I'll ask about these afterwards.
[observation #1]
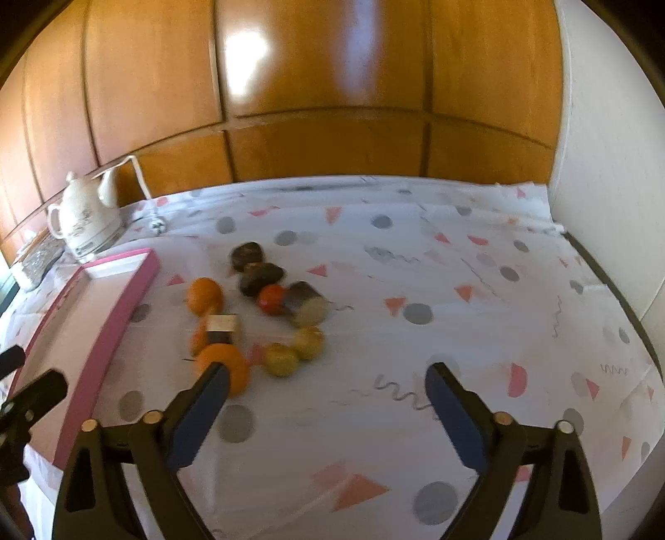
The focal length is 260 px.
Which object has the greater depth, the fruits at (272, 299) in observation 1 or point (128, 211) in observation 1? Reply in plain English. That would be point (128, 211) in observation 1.
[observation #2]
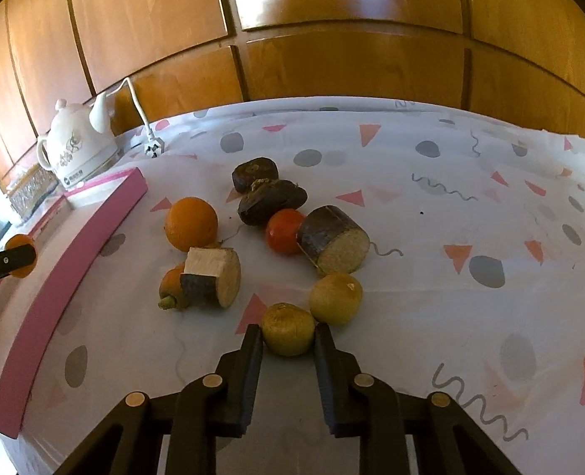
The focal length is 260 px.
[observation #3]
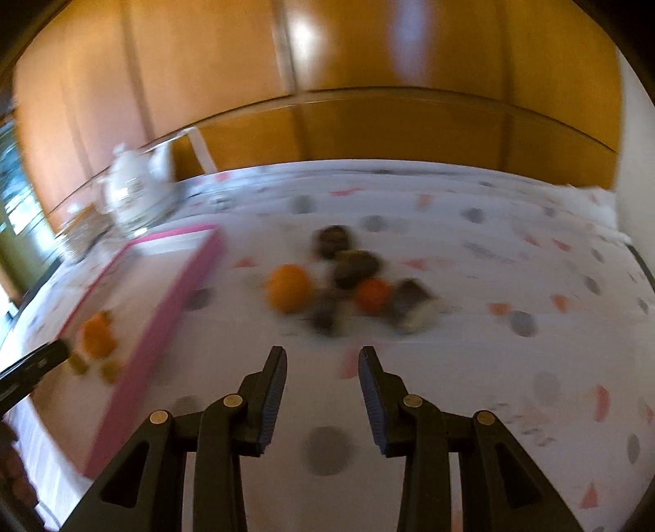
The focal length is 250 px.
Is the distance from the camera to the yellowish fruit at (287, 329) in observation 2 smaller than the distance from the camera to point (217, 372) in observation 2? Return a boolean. false
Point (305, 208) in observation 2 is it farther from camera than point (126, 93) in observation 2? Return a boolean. false
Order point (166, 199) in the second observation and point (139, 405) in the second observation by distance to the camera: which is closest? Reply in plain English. Point (139, 405) in the second observation, it seems.
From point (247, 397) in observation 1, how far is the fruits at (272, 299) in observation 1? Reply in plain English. About 0.093 m.
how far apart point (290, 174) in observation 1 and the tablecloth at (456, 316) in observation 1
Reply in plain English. About 0.404 m, straight-line.
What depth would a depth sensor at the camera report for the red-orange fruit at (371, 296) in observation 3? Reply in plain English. 0.191 m.
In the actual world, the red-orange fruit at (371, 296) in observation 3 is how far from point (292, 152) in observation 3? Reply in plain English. About 0.374 m, straight-line.
